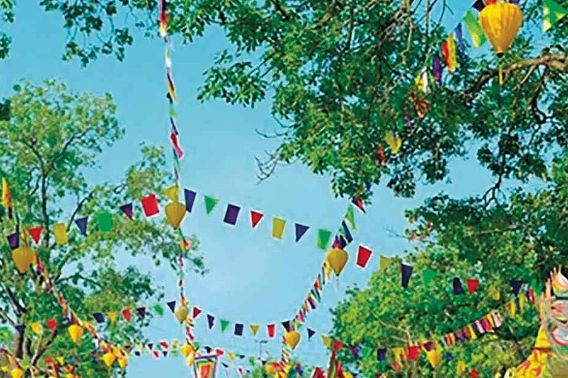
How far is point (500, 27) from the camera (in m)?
7.250
